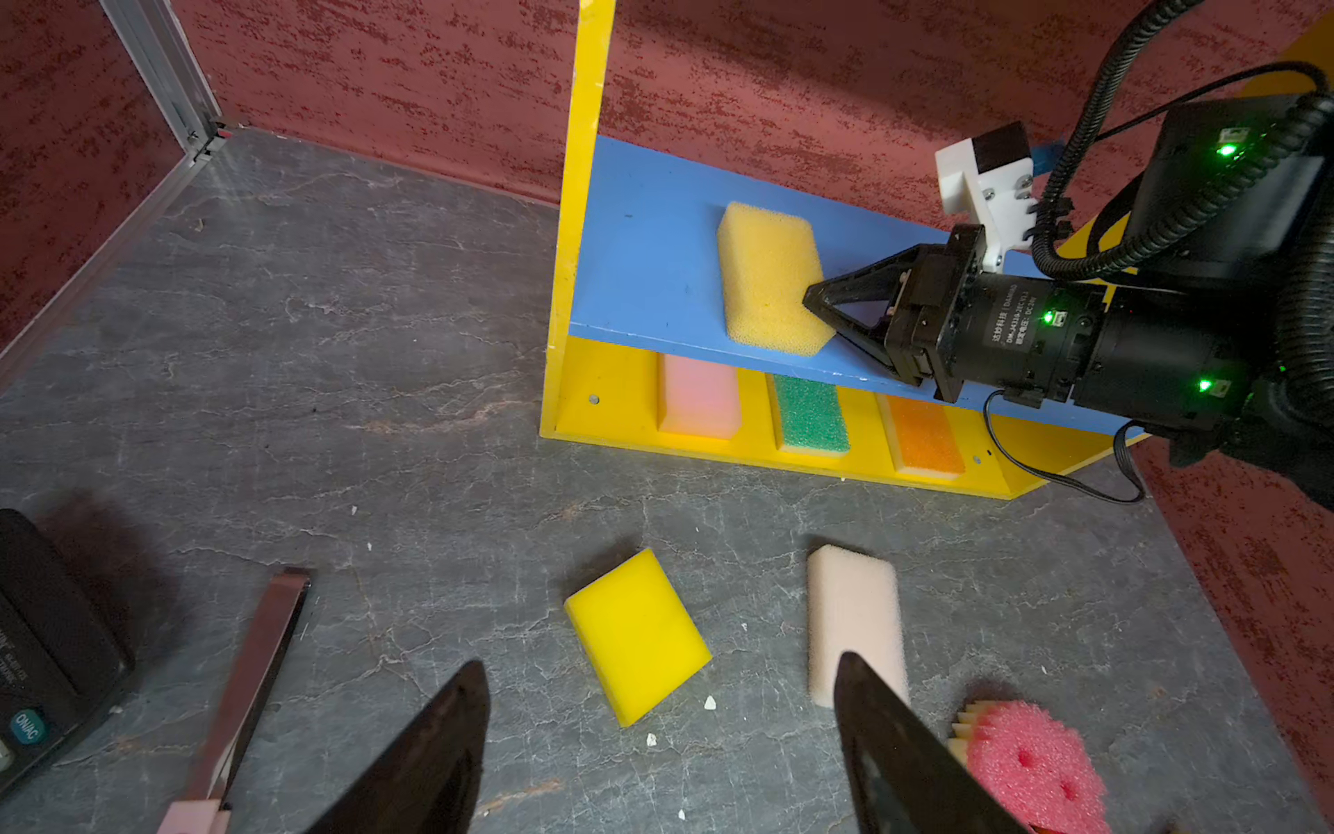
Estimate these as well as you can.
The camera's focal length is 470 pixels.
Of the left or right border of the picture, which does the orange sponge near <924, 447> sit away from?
left
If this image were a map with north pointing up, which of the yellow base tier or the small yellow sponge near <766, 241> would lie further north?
the small yellow sponge
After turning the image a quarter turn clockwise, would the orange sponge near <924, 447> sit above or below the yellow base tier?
below
